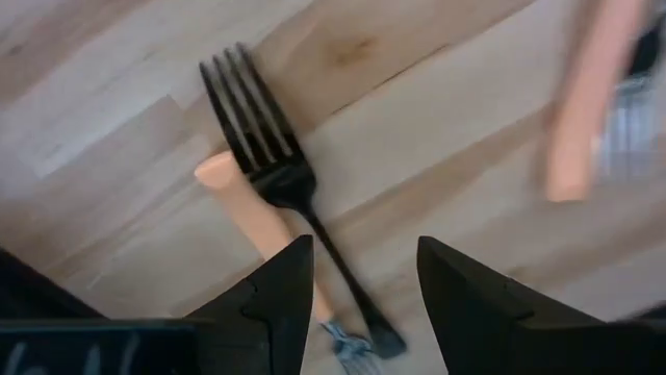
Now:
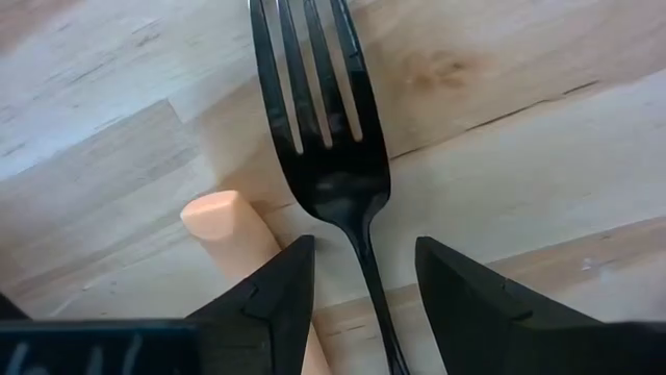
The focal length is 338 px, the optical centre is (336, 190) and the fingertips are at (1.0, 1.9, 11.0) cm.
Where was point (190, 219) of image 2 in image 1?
[203, 173]
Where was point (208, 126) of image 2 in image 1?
[201, 109]
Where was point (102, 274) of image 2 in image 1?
[130, 241]
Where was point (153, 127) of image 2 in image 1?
[160, 116]
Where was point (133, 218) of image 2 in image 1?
[151, 190]
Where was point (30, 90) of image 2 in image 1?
[64, 101]
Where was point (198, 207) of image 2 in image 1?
[206, 165]
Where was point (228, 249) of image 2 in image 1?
[229, 195]
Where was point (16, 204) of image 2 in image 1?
[55, 195]
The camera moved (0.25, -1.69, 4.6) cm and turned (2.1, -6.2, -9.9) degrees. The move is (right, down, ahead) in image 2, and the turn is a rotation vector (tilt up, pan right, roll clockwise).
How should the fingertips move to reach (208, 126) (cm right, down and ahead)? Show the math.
Same point in image 1: (201, 109)
Lens distortion: small
Without the rotation = (201, 109) rotated by (-2.1, 6.2, 9.9) degrees = (257, 107)
Parallax in x = 257 - 208 = 49 px
Pixels from centre = 257 - 336 = -79 px
Depth = (focal length * move right - pixels from centre * move ahead) / parallax = (338 * 0.25 - (-79) * 4.6) / 49 = (84.5 - (-363.4)) / 49 = 447.9 / 49 = 9.1 cm
Right of the camera = (x - centre x) * depth / focal length = (208 - 336) * 9.1 / 338 = -3.4 cm
Down from the camera = (y - centre y) * depth / focal length = (126 - 190) * 9.1 / 338 = -1.7 cm
From the fingertips = (right, down, depth) - fingertips = (-3.4, -1.7, 9.1) - (1.0, 1.9, 11.0) = (-4.4, -3.6, -1.9) cm
Between the fingers? no
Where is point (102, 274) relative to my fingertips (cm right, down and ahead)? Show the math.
Same point in image 1: (130, 241)
Lens distortion: small
Without the rotation = (130, 241) rotated by (-2.1, 6.2, 9.9) degrees = (170, 219)
Parallax in x = 170 - 102 = 68 px
Pixels from centre = 170 - 336 = -166 px
Depth = (focal length * move right - pixels from centre * move ahead) / parallax = (338 * 0.25 - (-166) * 4.6) / 68 = (84.5 - (-763.6)) / 68 = 848.1 / 68 = 12.5 cm
Right of the camera = (x - centre x) * depth / focal length = (102 - 336) * 12.5 / 338 = -8.7 cm
Down from the camera = (y - centre y) * depth / focal length = (274 - 190) * 12.5 / 338 = 3.1 cm
From the fingertips = (right, down, depth) - fingertips = (-8.7, 3.1, 12.5) - (1.0, 1.9, 11.0) = (-9.7, 1.2, 1.5) cm
Between the fingers? no
